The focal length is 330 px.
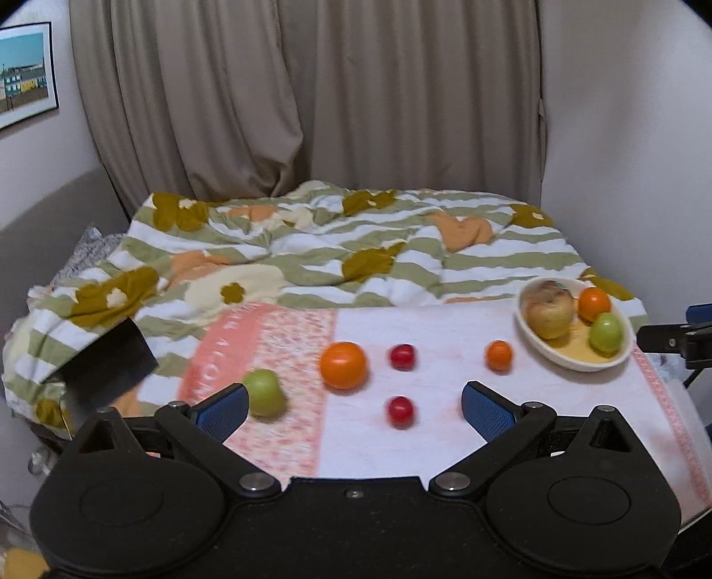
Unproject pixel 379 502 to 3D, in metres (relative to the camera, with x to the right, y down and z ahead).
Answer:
(0.005, 0.037, 0.057)

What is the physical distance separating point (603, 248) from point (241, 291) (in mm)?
1195

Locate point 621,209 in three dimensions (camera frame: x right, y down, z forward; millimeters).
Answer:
(870, -328, 789)

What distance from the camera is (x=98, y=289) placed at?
80.8 cm

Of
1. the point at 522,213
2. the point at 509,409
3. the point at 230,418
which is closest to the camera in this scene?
the point at 509,409

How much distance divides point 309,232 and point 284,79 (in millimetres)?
668

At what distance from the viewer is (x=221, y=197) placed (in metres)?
1.377

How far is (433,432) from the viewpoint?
33.1 cm

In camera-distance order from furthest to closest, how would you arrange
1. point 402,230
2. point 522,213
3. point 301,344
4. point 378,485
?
point 522,213 > point 402,230 > point 301,344 > point 378,485

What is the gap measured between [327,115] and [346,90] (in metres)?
0.142

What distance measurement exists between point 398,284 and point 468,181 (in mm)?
1002

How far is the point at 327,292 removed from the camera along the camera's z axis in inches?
33.15

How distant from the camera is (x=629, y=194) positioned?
73.1cm

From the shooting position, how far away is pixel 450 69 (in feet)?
3.613

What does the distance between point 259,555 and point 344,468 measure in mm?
290

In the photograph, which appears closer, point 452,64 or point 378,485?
point 378,485

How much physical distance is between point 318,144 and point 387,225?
564mm

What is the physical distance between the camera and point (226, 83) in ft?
3.511

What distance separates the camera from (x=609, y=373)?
0.351m

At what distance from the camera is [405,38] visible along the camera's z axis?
1021 mm

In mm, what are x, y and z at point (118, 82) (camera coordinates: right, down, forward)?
(-1110, -1068, 972)

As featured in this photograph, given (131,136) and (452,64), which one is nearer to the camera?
(452,64)

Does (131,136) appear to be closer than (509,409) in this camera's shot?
No
